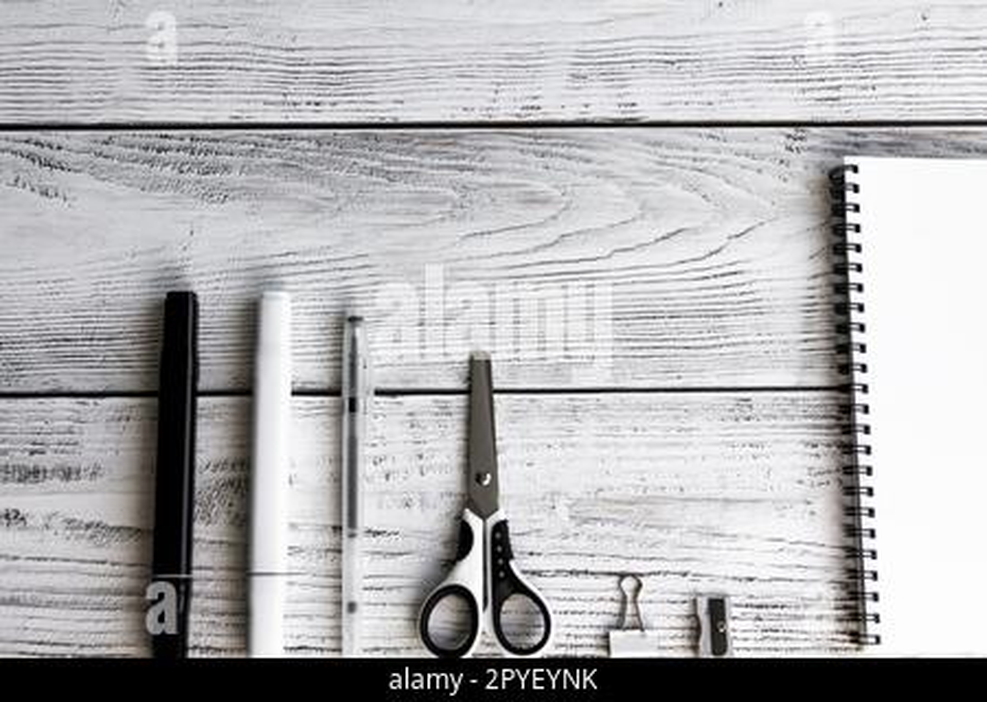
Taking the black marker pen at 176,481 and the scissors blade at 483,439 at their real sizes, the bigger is the black marker pen.
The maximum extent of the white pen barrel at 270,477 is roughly 15.9 cm.
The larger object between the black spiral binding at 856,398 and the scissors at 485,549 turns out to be the black spiral binding.
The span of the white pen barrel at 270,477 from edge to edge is 1.3 cm.
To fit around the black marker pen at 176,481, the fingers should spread 1.5 cm.
